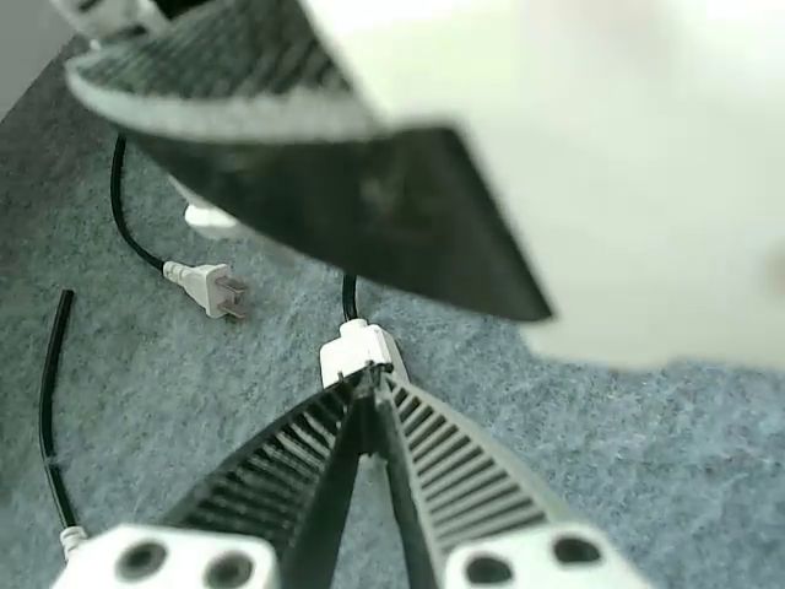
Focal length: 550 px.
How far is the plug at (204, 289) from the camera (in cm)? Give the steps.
Actual size ≈ 2.0 cm
Endpoints: (204, 308), (206, 265)
Size in pixels = √((206 - 204)² + (308 - 265)²) = 43 px
Distance from the camera = focal length · actual size / size in pixels = 550 · 2.0 / 43 = 25.6 cm
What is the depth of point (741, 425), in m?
0.179
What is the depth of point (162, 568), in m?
0.063
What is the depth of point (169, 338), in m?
0.267
